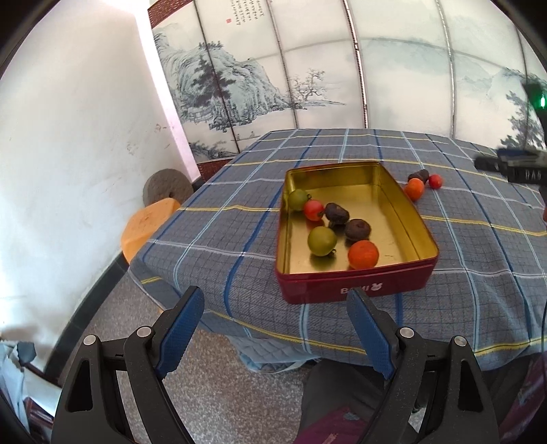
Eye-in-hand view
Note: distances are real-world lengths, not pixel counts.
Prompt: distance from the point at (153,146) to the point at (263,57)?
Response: 1.083 metres

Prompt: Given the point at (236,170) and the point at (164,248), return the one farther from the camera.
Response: The point at (236,170)

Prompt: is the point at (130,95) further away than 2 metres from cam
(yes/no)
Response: No

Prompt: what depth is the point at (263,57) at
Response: 0.970 metres

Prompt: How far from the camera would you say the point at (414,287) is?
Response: 0.189 metres

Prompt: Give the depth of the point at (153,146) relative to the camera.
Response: 1.404 metres

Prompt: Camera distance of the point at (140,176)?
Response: 1.352 metres

